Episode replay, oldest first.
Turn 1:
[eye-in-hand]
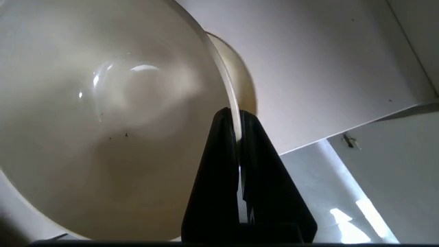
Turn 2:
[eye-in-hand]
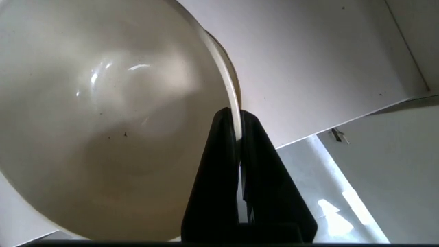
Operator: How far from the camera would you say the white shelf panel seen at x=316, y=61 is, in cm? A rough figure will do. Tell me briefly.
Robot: Close to 18 cm.
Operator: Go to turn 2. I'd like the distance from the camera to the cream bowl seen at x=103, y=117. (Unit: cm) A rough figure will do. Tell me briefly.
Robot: It's 19 cm away.
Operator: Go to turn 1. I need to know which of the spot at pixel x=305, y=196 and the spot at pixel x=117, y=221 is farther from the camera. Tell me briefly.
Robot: the spot at pixel x=305, y=196
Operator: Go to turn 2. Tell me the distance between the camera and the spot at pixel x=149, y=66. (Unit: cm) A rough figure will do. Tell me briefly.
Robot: Close to 18 cm.
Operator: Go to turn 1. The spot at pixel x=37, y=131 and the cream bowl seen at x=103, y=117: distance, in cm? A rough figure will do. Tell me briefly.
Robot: Close to 5 cm.
